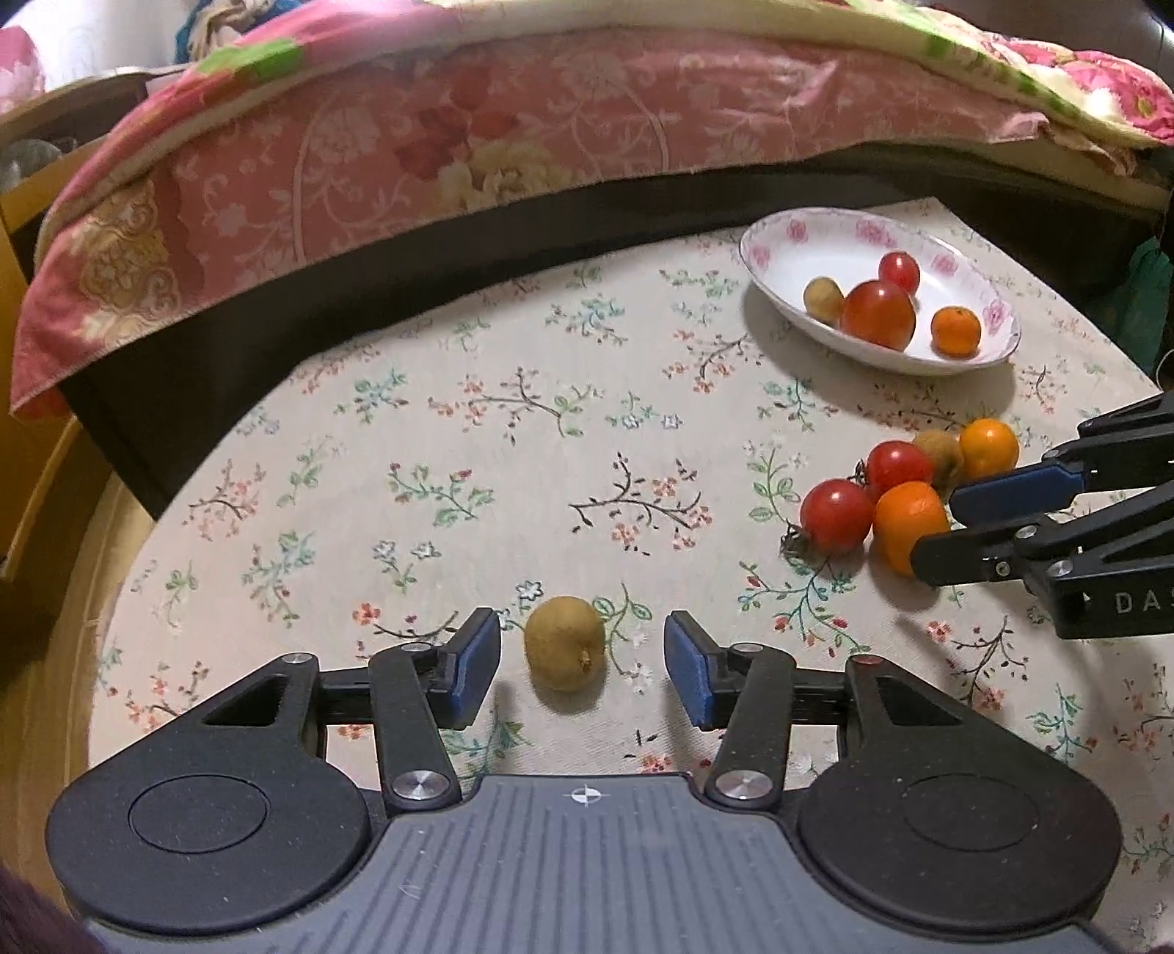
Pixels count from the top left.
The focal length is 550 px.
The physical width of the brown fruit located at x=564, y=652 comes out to 1.0 inches.
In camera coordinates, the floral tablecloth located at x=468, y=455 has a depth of 9.8 inches.
